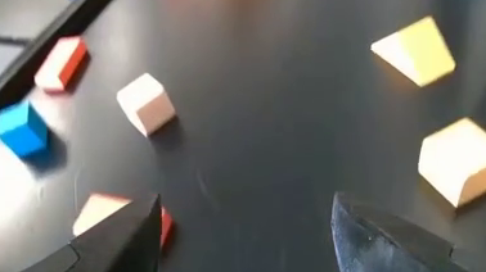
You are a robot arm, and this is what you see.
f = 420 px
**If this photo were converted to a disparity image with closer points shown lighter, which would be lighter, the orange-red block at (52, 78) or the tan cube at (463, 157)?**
The tan cube

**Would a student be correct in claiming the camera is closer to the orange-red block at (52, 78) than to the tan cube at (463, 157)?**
No

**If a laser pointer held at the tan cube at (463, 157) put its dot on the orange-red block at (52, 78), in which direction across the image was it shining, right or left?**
Left

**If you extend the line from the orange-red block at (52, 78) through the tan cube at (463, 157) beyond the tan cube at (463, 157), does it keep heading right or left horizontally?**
Right

